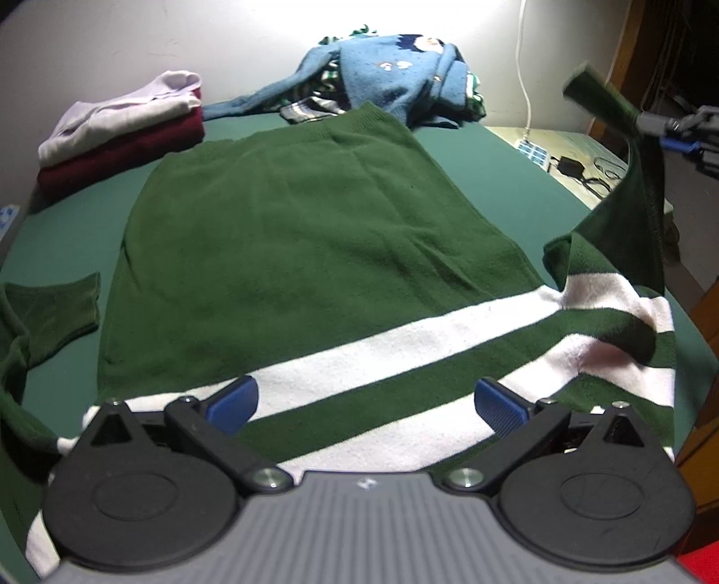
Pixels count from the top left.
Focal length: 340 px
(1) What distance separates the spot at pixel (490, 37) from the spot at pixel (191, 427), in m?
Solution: 0.969 metres
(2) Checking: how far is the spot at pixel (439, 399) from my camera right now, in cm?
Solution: 18.7 centimetres
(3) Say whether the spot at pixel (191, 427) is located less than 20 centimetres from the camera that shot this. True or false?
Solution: true
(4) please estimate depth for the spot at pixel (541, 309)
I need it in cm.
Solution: 24.1 centimetres
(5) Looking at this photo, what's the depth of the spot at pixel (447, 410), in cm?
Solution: 18.3 centimetres
